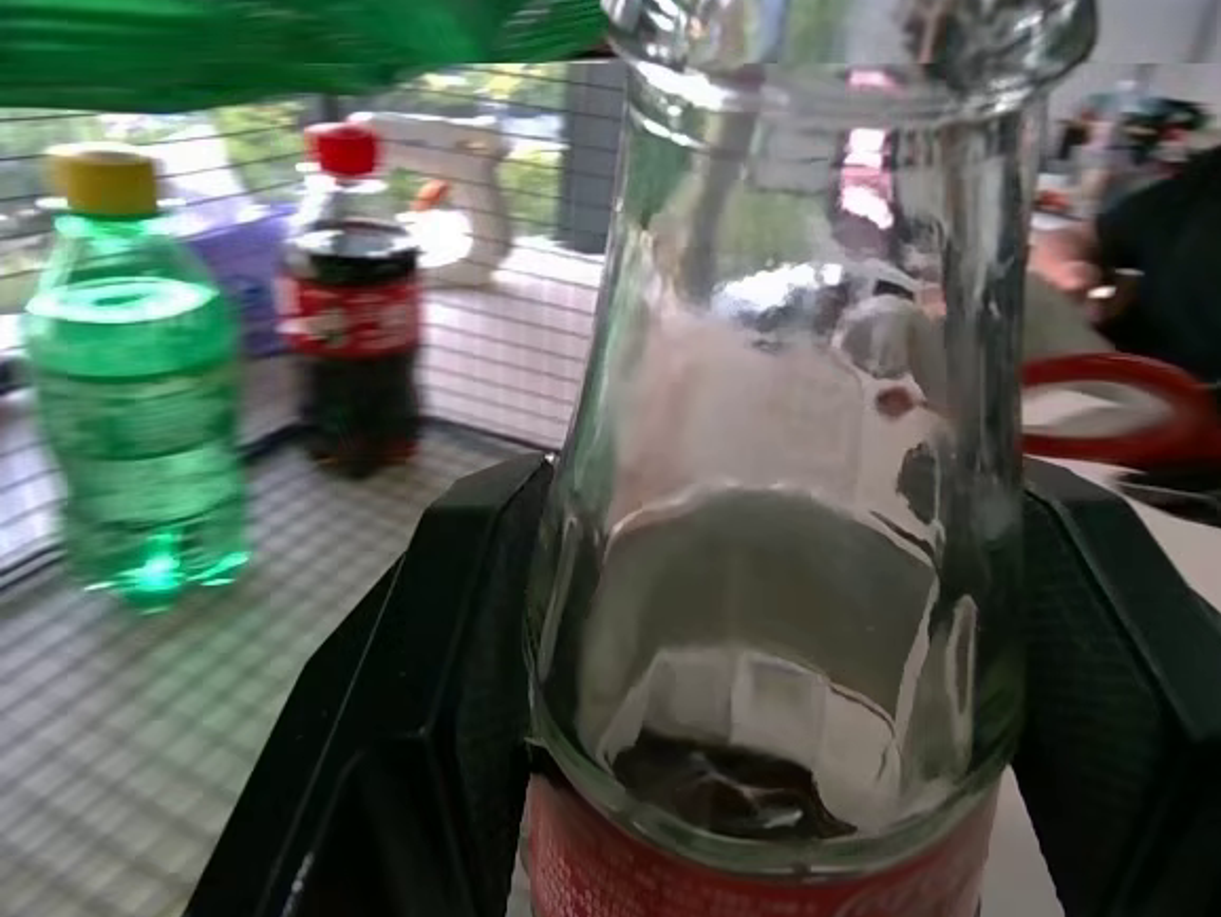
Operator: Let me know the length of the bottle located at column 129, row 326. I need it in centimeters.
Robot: 15.7 centimeters
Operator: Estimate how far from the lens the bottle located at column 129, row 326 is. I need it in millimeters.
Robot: 254 millimeters
